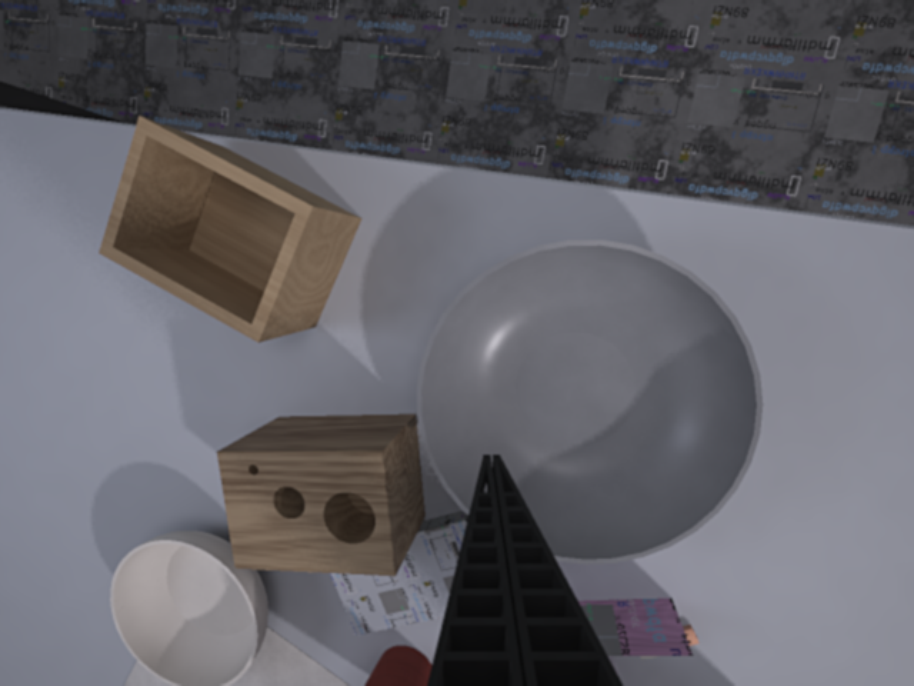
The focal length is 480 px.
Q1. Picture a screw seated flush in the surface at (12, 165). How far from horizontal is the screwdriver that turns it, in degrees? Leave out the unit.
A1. 90

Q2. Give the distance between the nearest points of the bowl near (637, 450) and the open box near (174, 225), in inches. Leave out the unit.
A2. 3.4

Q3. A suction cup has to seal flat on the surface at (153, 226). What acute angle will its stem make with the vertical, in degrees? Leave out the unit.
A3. 90

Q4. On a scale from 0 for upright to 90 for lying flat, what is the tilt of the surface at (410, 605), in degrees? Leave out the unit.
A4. 90

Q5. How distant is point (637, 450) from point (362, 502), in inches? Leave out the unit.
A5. 7.3

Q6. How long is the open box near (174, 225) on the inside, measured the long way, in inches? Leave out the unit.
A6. 3.9

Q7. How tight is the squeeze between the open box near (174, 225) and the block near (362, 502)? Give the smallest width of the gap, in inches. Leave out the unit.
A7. 2.6

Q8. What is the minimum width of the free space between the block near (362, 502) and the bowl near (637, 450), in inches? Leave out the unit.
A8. 0.7

